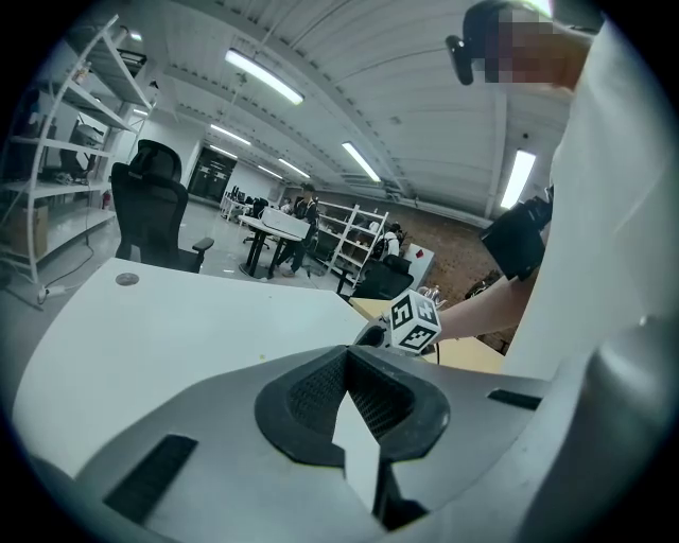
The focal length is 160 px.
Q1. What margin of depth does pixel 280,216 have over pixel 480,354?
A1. The camera's distance to pixel 280,216 is greater than its distance to pixel 480,354 by 54.4 inches.

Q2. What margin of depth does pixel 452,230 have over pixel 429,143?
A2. The camera's distance to pixel 452,230 is greater than its distance to pixel 429,143 by 50.0 inches.

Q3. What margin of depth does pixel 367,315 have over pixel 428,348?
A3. The camera's distance to pixel 367,315 is greater than its distance to pixel 428,348 by 15.5 inches.

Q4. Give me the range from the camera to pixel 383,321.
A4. The picture puts pixel 383,321 at a depth of 13.1 inches.

